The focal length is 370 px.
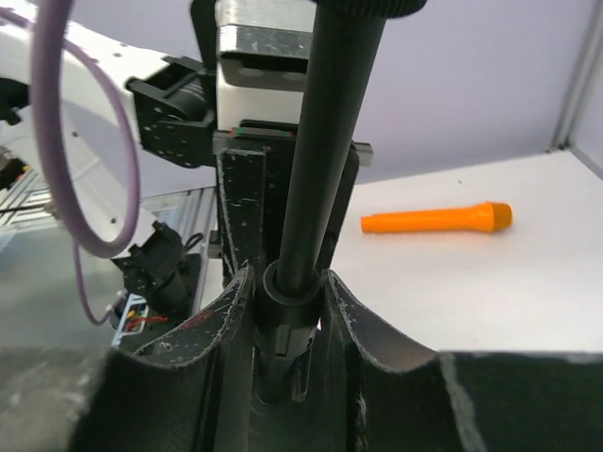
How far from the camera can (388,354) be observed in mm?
71

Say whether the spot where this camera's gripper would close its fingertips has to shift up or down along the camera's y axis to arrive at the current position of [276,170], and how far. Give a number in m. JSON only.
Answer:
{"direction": "up", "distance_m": 0.048}

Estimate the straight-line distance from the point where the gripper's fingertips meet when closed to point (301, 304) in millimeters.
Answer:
32

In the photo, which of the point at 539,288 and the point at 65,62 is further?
the point at 539,288

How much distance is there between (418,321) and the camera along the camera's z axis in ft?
1.63

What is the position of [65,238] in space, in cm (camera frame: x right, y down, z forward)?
(-49.1, 2.0, 76.1)

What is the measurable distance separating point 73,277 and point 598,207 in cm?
91.2

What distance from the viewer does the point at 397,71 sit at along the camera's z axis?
0.67 metres

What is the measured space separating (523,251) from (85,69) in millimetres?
590

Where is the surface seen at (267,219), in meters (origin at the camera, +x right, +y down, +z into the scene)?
(-0.018, -0.005, 0.196)

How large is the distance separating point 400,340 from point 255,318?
4.8cm

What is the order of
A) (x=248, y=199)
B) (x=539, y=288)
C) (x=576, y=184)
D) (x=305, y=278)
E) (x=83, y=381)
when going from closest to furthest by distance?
(x=83, y=381)
(x=305, y=278)
(x=248, y=199)
(x=539, y=288)
(x=576, y=184)

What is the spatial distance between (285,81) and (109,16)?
59.1 centimetres

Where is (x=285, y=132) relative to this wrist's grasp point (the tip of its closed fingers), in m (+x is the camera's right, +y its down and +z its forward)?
(-0.004, -0.066, 0.027)

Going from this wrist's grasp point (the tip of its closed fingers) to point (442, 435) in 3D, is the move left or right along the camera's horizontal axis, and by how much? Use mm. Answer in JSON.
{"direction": "right", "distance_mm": 17}

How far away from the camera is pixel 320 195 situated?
3.36 inches

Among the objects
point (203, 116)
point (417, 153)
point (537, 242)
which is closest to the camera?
point (203, 116)

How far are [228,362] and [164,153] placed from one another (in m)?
0.25

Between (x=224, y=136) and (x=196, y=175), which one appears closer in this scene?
(x=224, y=136)

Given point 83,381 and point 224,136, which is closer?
point 83,381

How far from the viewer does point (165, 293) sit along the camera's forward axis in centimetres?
53.8

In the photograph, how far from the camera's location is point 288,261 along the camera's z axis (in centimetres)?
10.6

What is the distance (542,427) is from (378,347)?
47 mm

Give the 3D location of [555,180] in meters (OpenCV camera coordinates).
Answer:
(0.456, -0.088, 0.655)

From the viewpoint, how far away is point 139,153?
752mm

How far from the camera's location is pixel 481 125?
74.5 centimetres

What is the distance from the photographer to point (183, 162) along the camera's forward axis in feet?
0.93
